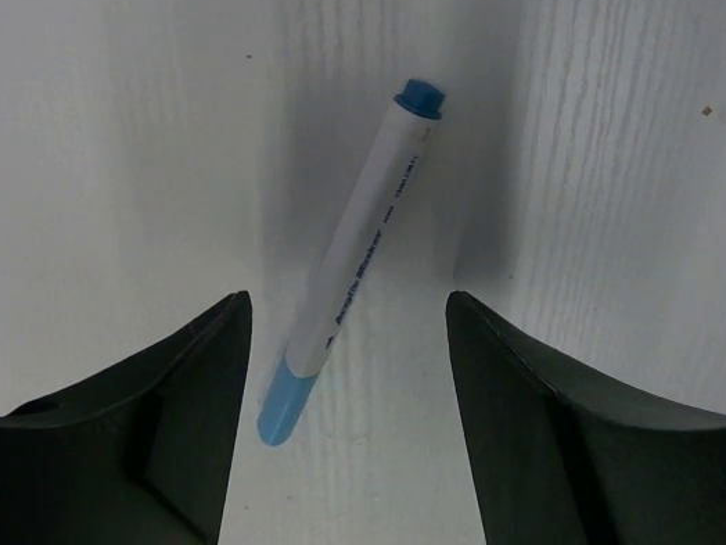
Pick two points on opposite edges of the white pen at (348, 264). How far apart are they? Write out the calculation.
Physical span ≈ 1.2 cm
Endpoints: (326, 254), (365, 272)
Span in pixels = √((365 - 326)² + (272 - 254)²) = 43 px
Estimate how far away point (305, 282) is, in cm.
16.5
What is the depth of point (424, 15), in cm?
13.7
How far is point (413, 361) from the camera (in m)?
0.167
